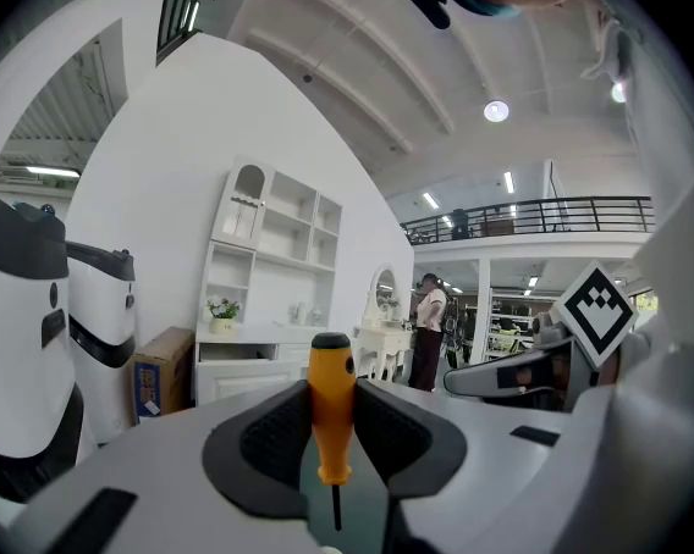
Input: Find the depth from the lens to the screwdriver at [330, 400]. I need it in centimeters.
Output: approximately 9.1 cm
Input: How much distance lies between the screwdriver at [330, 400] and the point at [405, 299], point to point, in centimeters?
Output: approximately 289.7 cm
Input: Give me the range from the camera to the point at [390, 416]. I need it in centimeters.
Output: approximately 7.0 cm
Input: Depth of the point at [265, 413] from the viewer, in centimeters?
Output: approximately 6.2 cm
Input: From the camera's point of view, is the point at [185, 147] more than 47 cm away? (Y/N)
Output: Y
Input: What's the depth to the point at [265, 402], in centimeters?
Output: approximately 7.0 cm
